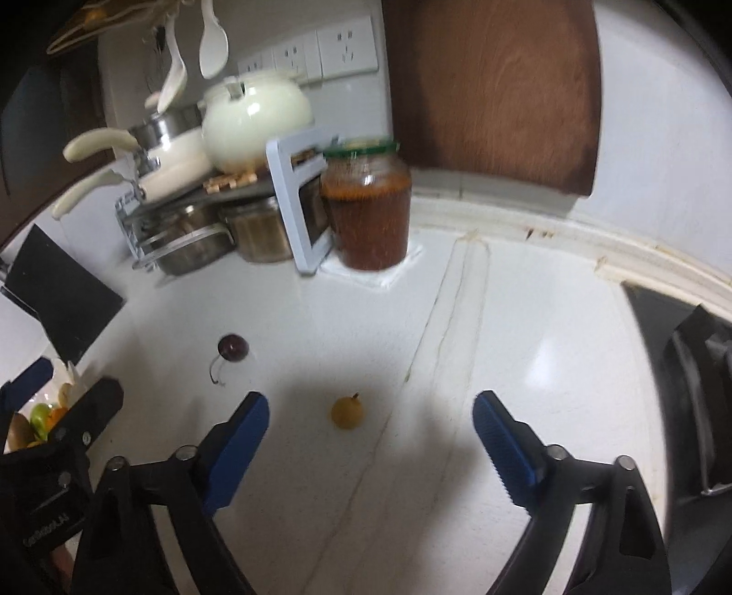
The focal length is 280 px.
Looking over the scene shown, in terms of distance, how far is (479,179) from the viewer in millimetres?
342

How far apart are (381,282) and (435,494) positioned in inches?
8.72

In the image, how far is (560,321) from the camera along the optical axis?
242 mm

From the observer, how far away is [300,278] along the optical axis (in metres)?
0.341

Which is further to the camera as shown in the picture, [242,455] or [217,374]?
[217,374]

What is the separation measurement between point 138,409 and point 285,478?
0.622 ft

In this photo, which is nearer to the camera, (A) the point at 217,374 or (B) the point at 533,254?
(A) the point at 217,374

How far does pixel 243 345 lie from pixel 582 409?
304mm

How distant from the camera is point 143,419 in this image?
201 mm

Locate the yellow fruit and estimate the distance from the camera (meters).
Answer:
(348,413), 0.185 meters

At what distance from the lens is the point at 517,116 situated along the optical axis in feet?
0.771

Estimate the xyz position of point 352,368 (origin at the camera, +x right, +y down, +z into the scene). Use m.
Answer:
(-0.015, 0.045, 0.233)

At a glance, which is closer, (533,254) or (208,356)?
(208,356)

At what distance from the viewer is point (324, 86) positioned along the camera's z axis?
31.3 cm

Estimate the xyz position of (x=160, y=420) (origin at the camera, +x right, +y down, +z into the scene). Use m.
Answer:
(-0.201, 0.101, 0.201)

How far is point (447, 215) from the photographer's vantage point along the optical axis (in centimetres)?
38.5

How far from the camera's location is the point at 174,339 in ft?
0.930

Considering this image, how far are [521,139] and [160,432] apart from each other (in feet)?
1.623
